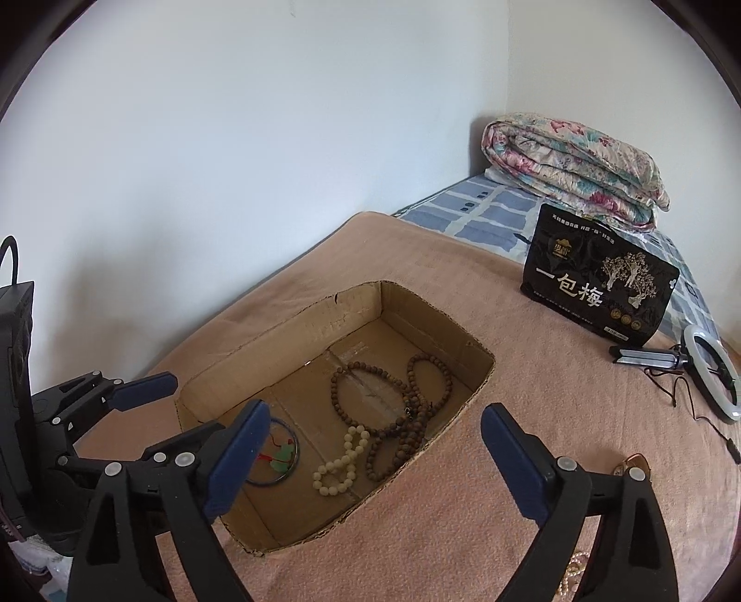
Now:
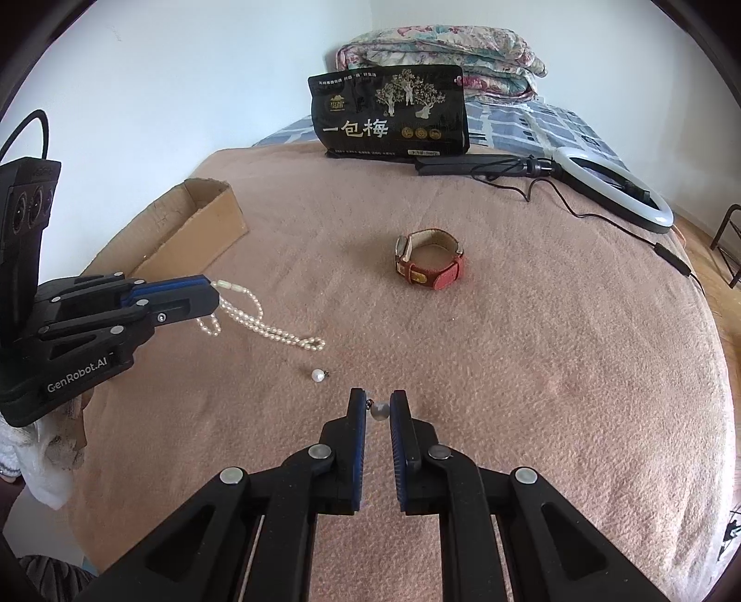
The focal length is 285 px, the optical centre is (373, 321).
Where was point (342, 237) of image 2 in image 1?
[576, 443]
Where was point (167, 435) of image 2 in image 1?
out of view
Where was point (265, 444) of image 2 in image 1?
out of view
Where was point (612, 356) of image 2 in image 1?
out of view
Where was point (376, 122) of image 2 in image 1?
[593, 290]
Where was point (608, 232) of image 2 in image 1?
[708, 435]
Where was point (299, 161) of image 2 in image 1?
[492, 286]
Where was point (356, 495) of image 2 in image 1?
on the gripper
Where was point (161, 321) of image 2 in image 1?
moved
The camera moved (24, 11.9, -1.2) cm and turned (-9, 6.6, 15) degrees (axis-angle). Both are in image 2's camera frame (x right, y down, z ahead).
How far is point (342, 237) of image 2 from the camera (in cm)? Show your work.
Match in image 1: (576, 443)
Lens distortion: too large to triangulate
Depth by eye ≈ 27.4 cm
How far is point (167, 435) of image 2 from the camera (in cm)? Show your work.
Match in image 1: out of view, so can't triangulate
Depth by eye ≈ 16.8 cm
